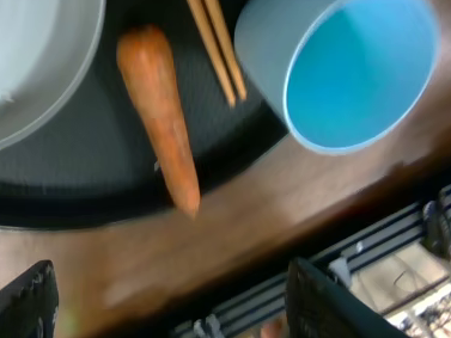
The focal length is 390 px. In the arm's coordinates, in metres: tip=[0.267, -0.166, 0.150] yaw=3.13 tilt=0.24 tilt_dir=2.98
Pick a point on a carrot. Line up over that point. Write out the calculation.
Carrot: pixel (145, 56)
Spot straight below the gripper: (111, 77)
Offset right in the picture ≈ 0.016 m
Offset up in the picture ≈ 0.020 m
Picture right, in the arm's axes = (cos(yaw), sin(yaw)) = (cos(3.13), sin(3.13)) = (-1.000, 0.012)
Picture up, in the arm's axes = (-sin(yaw), cos(yaw)) = (-0.012, -1.000)
Move = offset right × picture right + offset up × picture up = 0.016 × (-1.000, 0.012) + 0.020 × (-0.012, -1.000) = (-0.016, -0.020) m
New position = tip + move = (0.267, -0.166) + (-0.016, -0.020) = (0.251, -0.186) m
Distance to move = √((-0.016)² + (-0.020)²) = 0.026 m
Lined up already (within 0.02 m)? 0.026 ≥ 0.02, so no
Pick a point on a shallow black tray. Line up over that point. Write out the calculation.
Shallow black tray: pixel (73, 178)
Spot straight below the gripper: (111, 77)
Offset right in the picture ≈ -0.029 m
Offset up in the picture ≈ -0.068 m
Picture right, in the arm's axes = (cos(yaw), sin(yaw)) = (cos(3.13), sin(3.13)) = (-1.000, 0.012)
Picture up, in the arm's axes = (-sin(yaw), cos(yaw)) = (-0.012, -1.000)
Move = offset right × picture right + offset up × picture up = -0.029 × (-1.000, 0.012) + (-0.068) × (-0.012, -1.000) = (0.030, 0.068) m
New position = tip + move = (0.267, -0.166) + (0.030, 0.068) = (0.297, -0.098) m
Distance to move = √(0.030² + 0.068²) = 0.074 m
Lined up already (within 0.02 m)? 0.074 ≥ 0.02, so no
